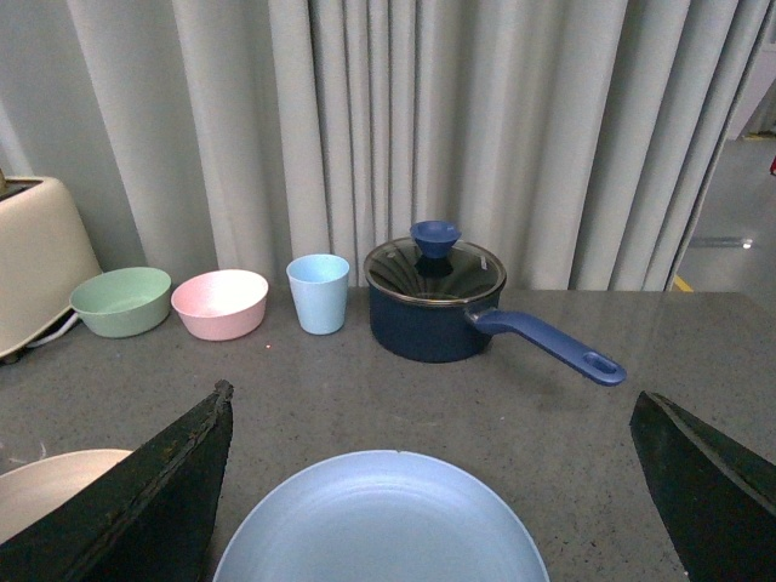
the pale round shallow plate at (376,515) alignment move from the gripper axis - 1 inch to the left and 11 inches down
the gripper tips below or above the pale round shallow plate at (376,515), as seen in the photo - above
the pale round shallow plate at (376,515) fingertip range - 13 inches
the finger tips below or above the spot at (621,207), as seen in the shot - below
